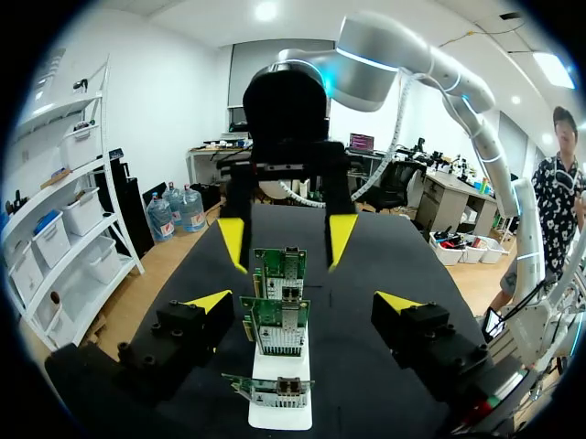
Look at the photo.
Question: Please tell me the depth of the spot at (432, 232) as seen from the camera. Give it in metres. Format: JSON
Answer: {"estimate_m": 1.65}

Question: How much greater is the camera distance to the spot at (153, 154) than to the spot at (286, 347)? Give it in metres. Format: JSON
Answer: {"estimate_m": 1.45}

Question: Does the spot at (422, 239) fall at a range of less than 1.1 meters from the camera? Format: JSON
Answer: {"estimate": true}

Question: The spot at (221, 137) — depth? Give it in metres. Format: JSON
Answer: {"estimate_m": 3.01}

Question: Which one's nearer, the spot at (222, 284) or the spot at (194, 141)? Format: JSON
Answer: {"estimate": "spot at (222, 284)"}

